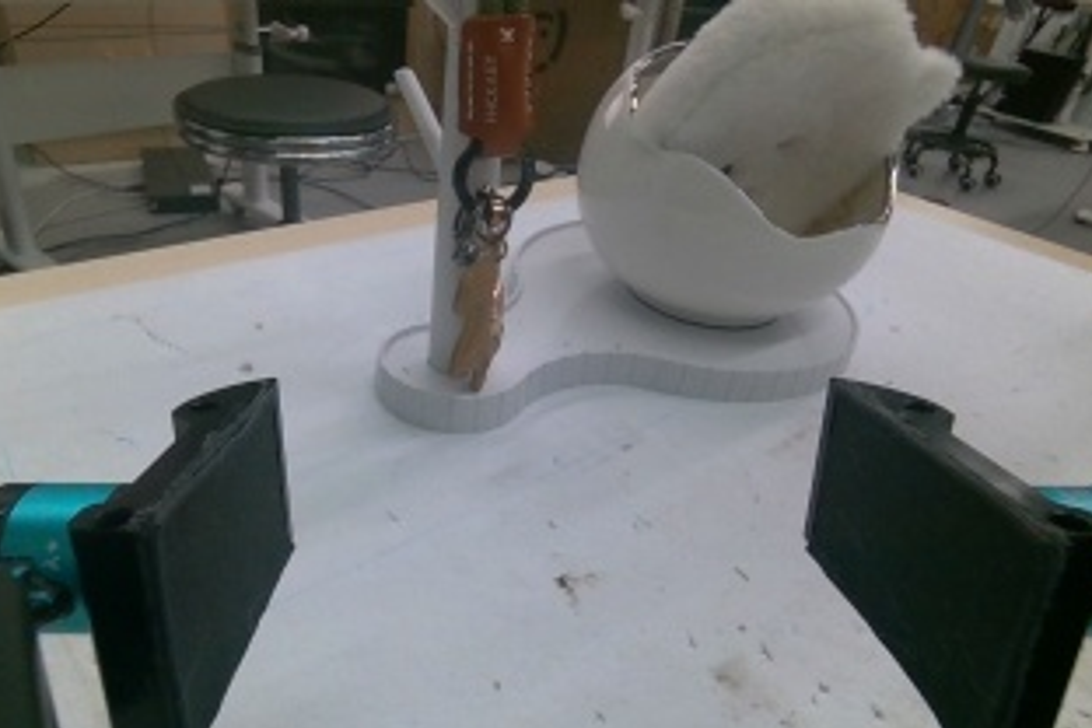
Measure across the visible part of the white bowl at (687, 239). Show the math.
Physical size ~ 12.4 cm
Edges: (588, 133), (849, 277)
Size in the image = sqrt((849 - 588)**2 + (277 - 133)**2) = 298 px
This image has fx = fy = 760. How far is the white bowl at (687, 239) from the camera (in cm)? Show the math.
Depth = focal length * physical size / size in the image = 760 * 12.4 / 298 = 31.6 cm
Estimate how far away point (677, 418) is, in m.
0.304
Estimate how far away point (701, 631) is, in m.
0.215
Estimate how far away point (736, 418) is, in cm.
30.9
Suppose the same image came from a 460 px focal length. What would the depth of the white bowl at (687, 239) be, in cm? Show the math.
Depth = focal length * physical size / size in the image = 460 * 12.4 / 298 = 19.1 cm
